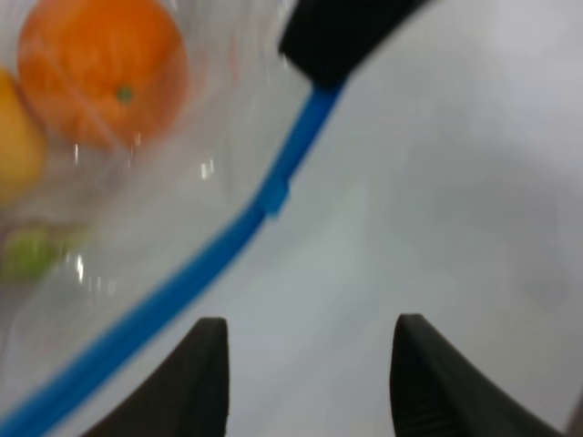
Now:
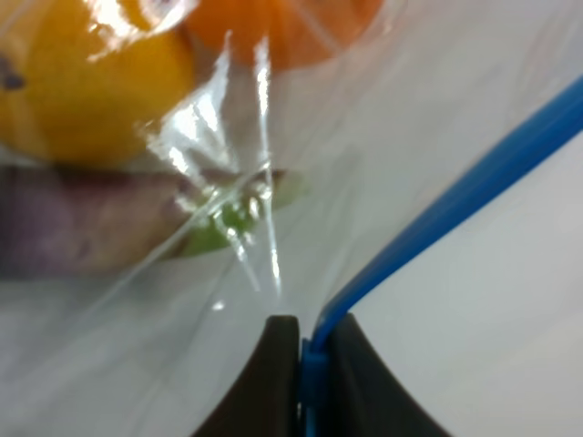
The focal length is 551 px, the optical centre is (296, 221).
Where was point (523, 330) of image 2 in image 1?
[258, 346]
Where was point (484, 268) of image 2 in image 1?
[236, 304]
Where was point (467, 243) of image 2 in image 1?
[227, 287]
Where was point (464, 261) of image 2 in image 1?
[223, 300]
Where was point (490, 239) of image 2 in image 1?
[241, 285]
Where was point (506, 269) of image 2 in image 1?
[250, 305]
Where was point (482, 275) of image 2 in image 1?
[234, 309]
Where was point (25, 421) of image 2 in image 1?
out of view
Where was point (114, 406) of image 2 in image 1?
out of view
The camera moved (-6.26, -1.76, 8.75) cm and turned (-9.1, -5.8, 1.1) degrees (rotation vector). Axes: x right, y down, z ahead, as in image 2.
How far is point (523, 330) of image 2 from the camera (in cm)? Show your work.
Match in image 1: (258, 346)
Lens distortion: small
Without the rotation = (258, 346) rotated by (9.1, 5.8, -1.1) degrees = (316, 256)
Shift in x = 316 - 523 = -207 px
Pixels from centre = 316 - 296 = 20 px
Depth = (focal length × move right - pixels from centre × move ahead) / shift = (551 × (-6.26) - 20 × 8.75) / (-207) = (-3449.26 - 175) / (-207) = -3624.26 / (-207) = 17.5 cm
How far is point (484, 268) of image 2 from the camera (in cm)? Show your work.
Match in image 1: (236, 304)
Lens distortion: small
Without the rotation = (236, 304) rotated by (9.1, 5.8, -1.1) degrees = (293, 216)
Shift in x = 293 - 484 = -191 px
Pixels from centre = 293 - 296 = -3 px
Depth = (focal length × move right - pixels from centre × move ahead) / shift = (551 × (-6.26) - (-3) × 8.75) / (-191) = (-3449.26 - (-26.25)) / (-191) = -3423.01 / (-191) = 17.9 cm
